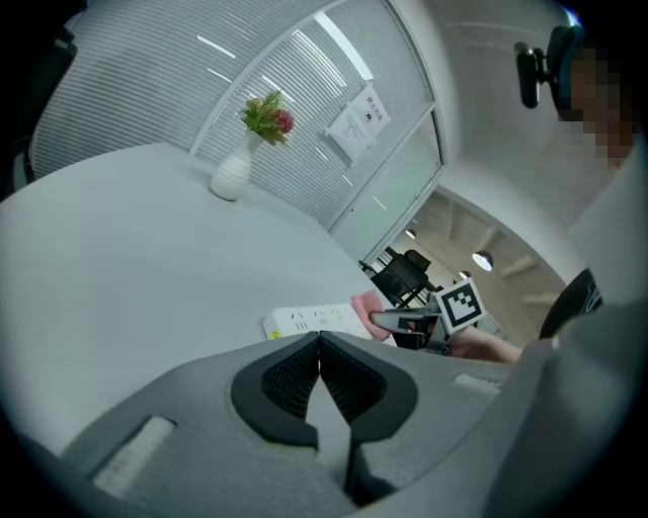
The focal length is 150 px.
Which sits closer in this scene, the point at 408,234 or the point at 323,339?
the point at 323,339

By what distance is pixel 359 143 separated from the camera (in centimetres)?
96.1

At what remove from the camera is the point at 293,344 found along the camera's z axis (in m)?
0.085

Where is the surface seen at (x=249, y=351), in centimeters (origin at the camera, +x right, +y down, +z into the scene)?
(-4.0, 5.2, 7.0)

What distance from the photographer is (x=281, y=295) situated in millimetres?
238

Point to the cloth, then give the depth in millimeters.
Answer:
(367,303), 293 millimeters

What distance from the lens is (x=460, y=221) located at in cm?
331.3

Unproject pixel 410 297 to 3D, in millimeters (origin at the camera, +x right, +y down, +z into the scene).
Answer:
(1110, 534, 1768)

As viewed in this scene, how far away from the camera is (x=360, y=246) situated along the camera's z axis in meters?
1.915

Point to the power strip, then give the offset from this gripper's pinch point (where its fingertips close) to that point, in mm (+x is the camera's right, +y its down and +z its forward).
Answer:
[309,323], offset (-27, 33, 76)

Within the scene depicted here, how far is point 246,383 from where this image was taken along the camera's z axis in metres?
0.046

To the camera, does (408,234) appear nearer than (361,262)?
No

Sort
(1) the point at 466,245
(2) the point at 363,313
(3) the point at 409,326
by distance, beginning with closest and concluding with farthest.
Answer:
1. (3) the point at 409,326
2. (2) the point at 363,313
3. (1) the point at 466,245

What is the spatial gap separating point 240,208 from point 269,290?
30.8cm

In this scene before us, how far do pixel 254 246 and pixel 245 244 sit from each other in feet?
0.069

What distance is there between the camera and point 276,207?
26.63 inches

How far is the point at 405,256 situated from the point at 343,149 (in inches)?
59.22

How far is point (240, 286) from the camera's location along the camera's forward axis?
0.195m

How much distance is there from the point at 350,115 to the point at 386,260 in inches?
77.42
